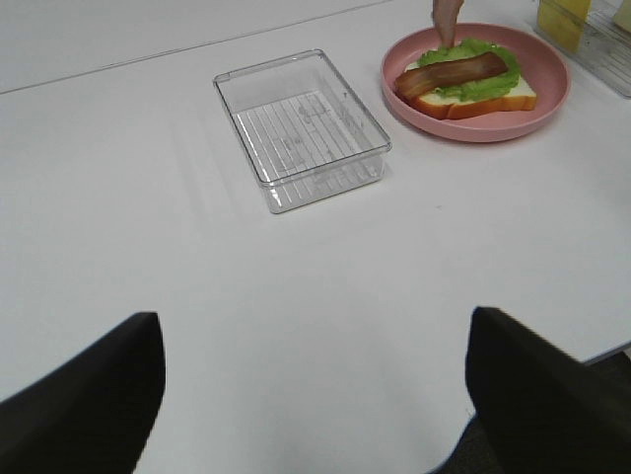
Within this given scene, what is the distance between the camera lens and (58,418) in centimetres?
7.4

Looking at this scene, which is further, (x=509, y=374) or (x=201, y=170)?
(x=201, y=170)

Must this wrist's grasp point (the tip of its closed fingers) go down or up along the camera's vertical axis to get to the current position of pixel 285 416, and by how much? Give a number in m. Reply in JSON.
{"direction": "down", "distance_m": 0.111}

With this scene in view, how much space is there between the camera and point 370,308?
1.319ft

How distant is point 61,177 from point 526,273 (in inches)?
18.63

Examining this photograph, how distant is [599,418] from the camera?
0.236 ft

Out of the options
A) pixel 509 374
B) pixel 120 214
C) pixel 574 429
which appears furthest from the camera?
pixel 120 214

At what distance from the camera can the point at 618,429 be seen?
69mm

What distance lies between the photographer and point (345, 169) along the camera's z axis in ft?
1.531

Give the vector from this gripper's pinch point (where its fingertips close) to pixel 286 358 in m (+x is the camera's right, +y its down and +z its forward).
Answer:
(-0.021, 0.079, 0.257)

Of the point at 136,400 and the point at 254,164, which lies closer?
the point at 136,400

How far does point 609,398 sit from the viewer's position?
0.257ft

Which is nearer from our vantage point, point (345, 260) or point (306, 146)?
point (345, 260)

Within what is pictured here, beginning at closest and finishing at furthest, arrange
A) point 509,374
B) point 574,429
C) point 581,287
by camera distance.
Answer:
point 574,429
point 509,374
point 581,287

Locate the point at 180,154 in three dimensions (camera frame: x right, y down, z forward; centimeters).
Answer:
(-14.8, -6.8, 54.1)

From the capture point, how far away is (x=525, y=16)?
693 millimetres

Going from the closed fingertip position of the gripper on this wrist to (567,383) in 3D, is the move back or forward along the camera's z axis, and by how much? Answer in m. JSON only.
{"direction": "back", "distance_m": 0.038}

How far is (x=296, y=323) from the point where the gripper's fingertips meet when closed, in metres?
0.282

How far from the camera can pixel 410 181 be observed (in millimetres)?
496

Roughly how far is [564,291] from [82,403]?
40.6 centimetres

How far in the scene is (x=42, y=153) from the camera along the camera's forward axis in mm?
553

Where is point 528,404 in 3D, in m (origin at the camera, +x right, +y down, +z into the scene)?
(0.040, 0.035, 0.092)

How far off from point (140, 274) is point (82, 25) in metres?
0.499

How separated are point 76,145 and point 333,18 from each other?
399 mm

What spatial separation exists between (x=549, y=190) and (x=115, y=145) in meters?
0.464

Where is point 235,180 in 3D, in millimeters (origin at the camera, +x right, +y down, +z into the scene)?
(-83, -37, 511)
